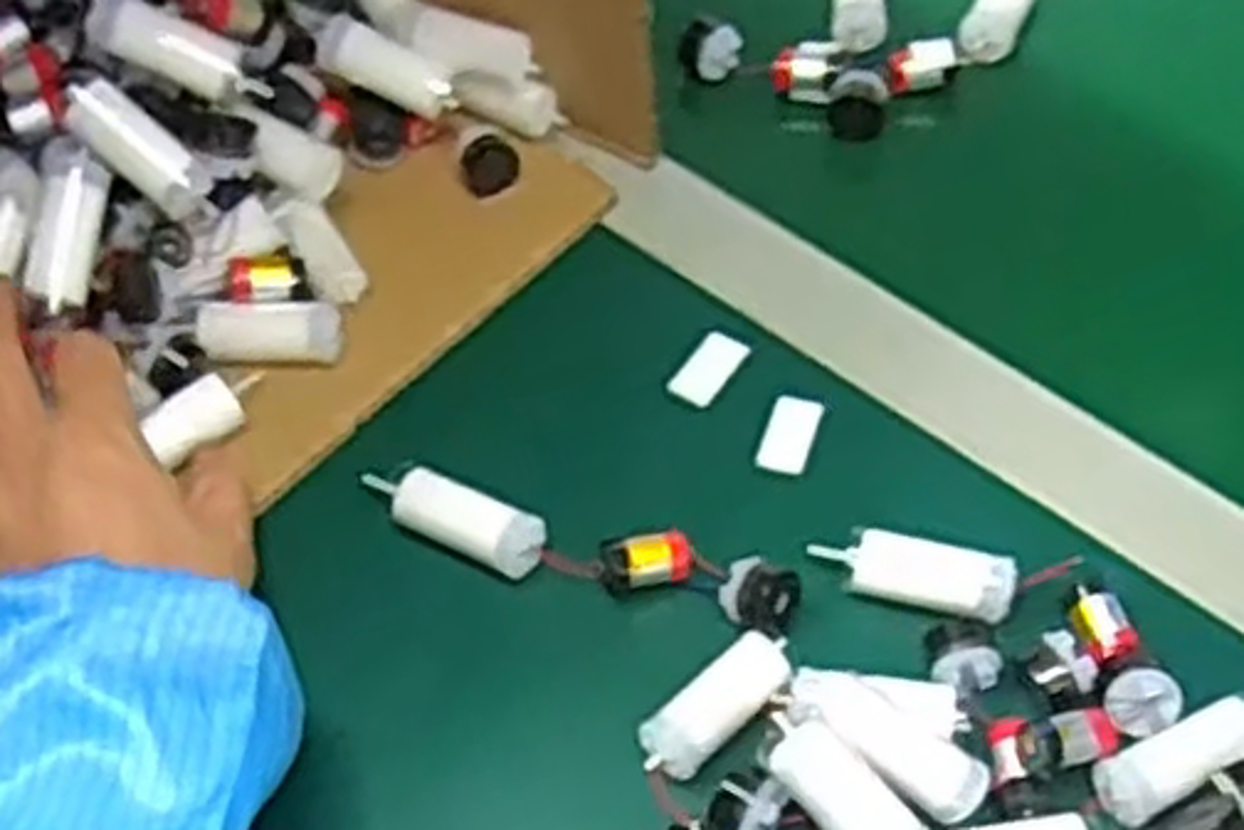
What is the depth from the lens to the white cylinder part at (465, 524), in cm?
52.1
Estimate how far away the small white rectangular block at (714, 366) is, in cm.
57.1
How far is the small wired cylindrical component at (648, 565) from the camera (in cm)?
51.1
